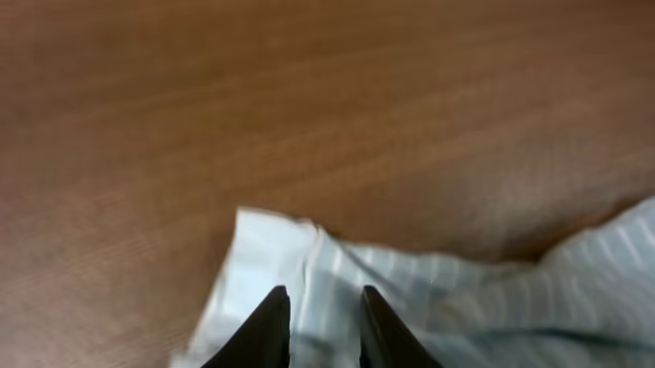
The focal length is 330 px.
Your fingertips get to the pale striped garment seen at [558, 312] if you move the hand 11 centimetres right, 5 centimetres down and 4 centimetres forward.
